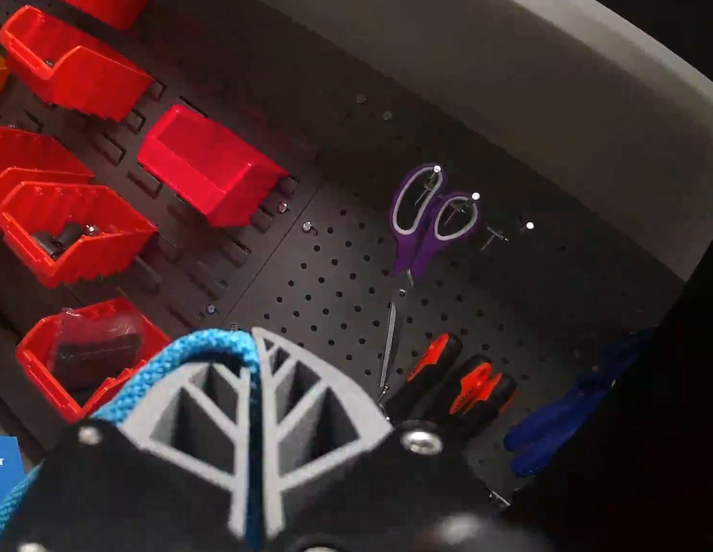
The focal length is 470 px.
For this image, is the camera closer to the spot at pixel (445,342) or not, when compared with the spot at pixel (660,94)? Yes or no?
=> yes
For the log: distance between the spot at pixel (445,342) and the spot at pixel (37,124)? (in mm) Number only.
=> 610
Estimate the real-world distance between the spot at pixel (542,238) and the spot at pixel (596,362). (in mm) Number only.
=> 138
depth of the spot at pixel (596,362)
(in mm) Number only.
=> 507
Please compute the straight-line distance between the spot at pixel (339,203) and the spot at pixel (660,94). (in mm) Number only.
=> 436
the depth at the spot at pixel (429,339)? (in mm) Number only.
=> 527
